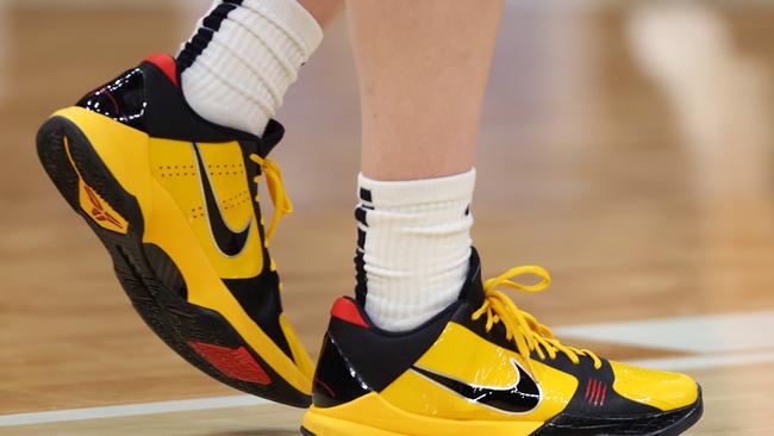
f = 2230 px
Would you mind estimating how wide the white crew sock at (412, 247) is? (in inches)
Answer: Approx. 3.2 in.
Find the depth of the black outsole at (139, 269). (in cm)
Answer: Approx. 163.4 cm.
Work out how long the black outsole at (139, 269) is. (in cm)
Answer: Approx. 27.6 cm.
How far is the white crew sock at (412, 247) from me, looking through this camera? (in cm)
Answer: Approx. 158.4 cm.
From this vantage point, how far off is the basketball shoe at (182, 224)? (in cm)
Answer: Approx. 165.1 cm.
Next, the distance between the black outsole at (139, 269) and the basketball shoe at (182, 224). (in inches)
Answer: Approx. 1.9 in.
